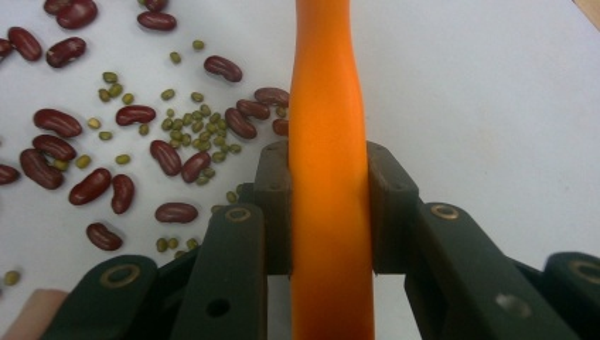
- how far is the point at <585, 201> from the beans seen at <167, 159> in real life
(in inches) Just the number.
= 10
- Let me check the distance from the point at <436, 299> to the handle seen at <326, 92>. (in inches) Just the number.
= 2
- Guess how far the beans seen at <167, 159> is from the lens. (in inches) Just the number.
= 5
- Looking at this photo, would you say the point at <181, 64> is nearer to the camera than the point at <436, 299>?
= no
- Report the depth value at the handle seen at <326, 92>. (in inches) Just the number.
= 3
